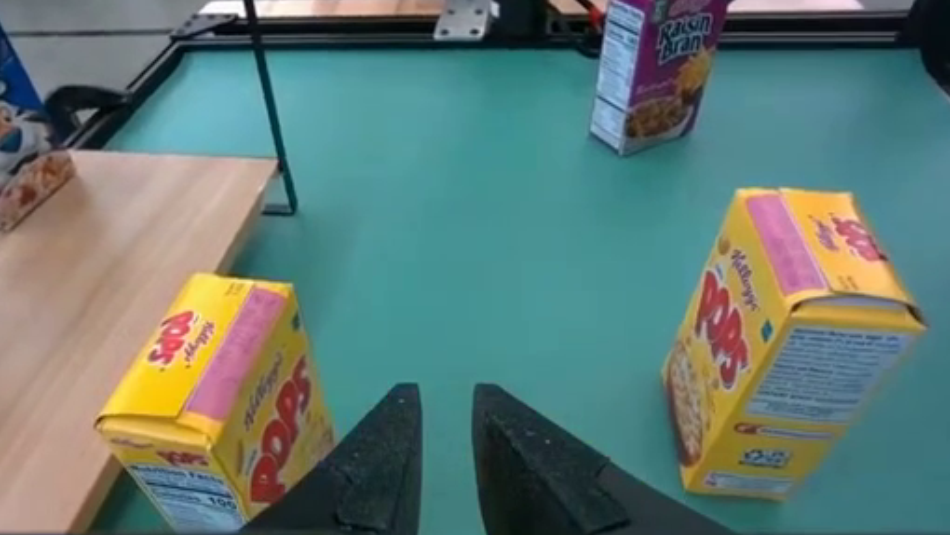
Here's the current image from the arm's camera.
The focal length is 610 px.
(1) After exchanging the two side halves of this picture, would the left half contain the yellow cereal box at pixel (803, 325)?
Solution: Yes
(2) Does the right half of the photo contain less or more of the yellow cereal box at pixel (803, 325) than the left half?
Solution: More
